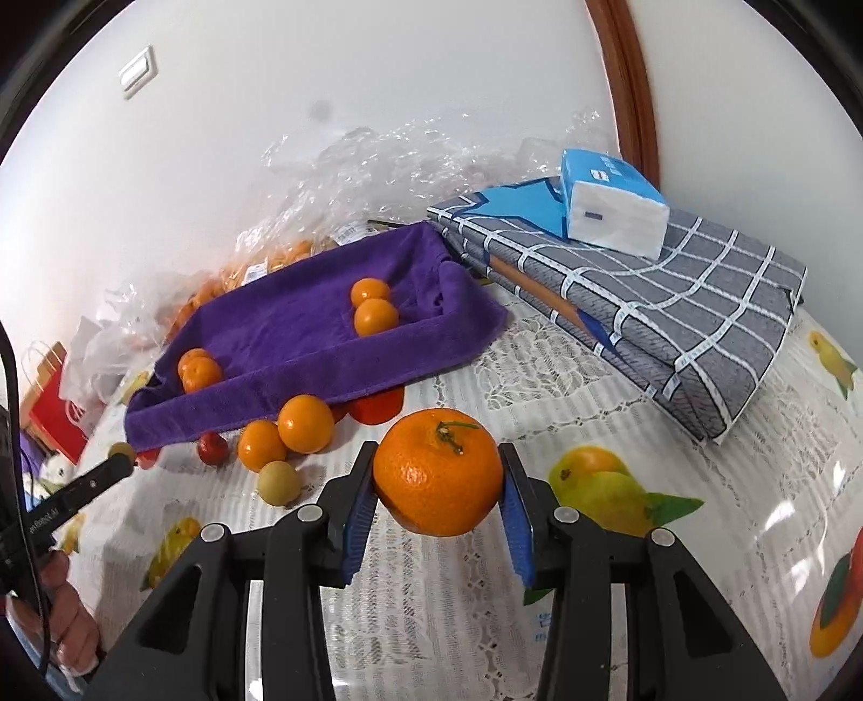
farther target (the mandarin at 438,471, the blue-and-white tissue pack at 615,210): The blue-and-white tissue pack
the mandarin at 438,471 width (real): 4.2 cm
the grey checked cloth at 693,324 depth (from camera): 15.2 cm
